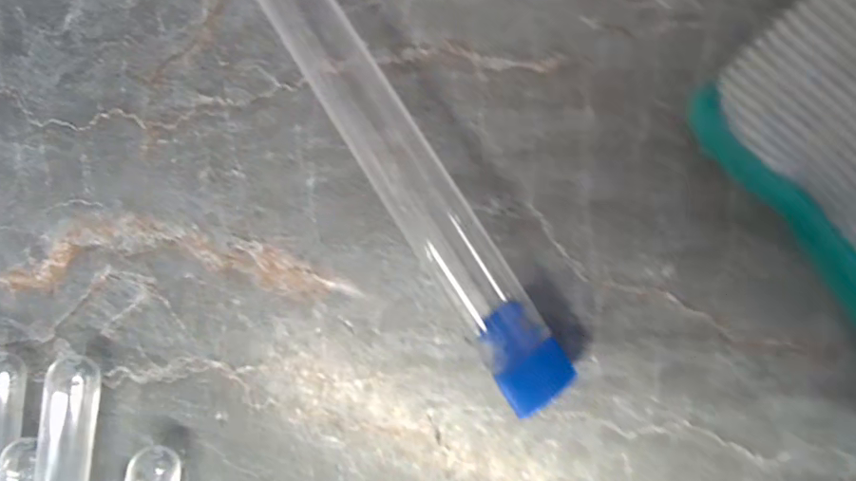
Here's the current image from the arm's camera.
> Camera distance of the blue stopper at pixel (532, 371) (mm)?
133 millimeters
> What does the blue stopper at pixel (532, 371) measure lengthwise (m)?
0.02 meters
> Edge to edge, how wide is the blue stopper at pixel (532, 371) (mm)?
14 millimeters
